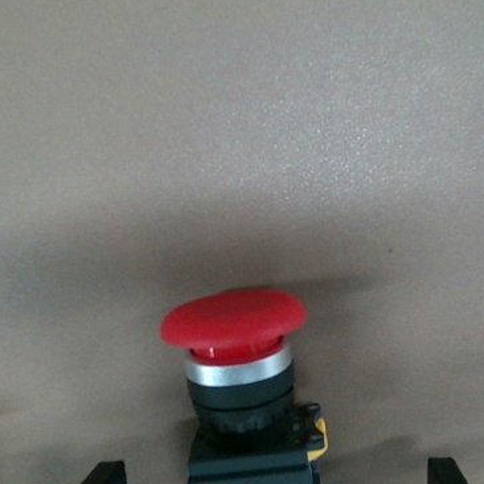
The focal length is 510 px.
At its longest, the red cap located at (230,327) measures roughly 1.5 inches.
